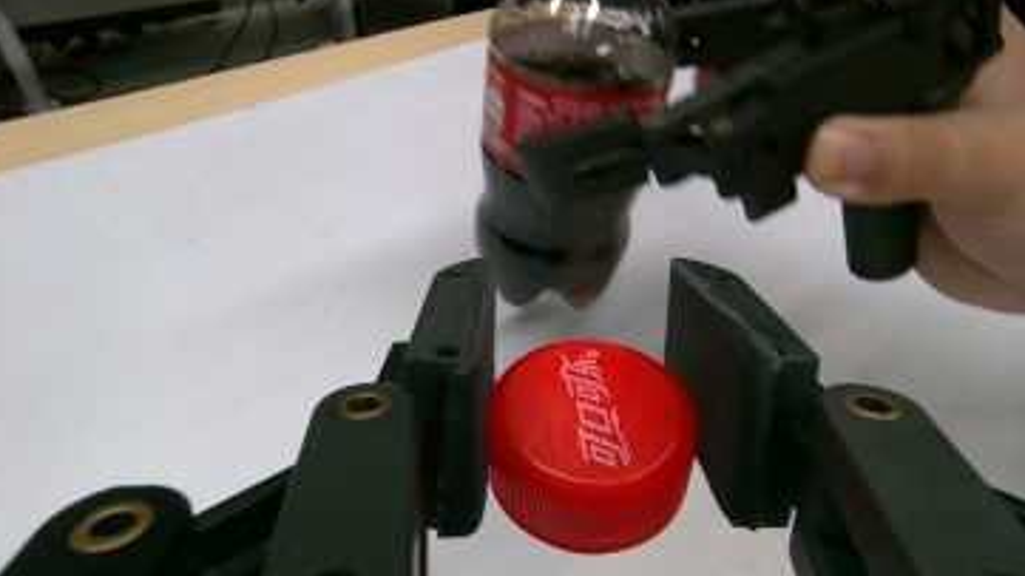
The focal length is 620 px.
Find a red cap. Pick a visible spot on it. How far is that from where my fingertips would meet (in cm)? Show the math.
Where the fingertips would meet: at (592, 347), depth: about 11.4 cm
Red cap: at (592, 444), depth: about 9.0 cm
Forward = object depth - fingertip depth = 9.0 - 11.4 = -2.4 cm
Right of the fingertips: about -0.2 cm
Down from the fingertips: about 1.3 cm
Total distance = sqrt(forward^2 + right^2 + down^2) = sqrt((-2.4)^2 + (-0.2)^2 + 1.3^2) = 2.7 cm
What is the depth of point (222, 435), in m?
0.233
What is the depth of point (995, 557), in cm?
5.1
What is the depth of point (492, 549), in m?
0.214
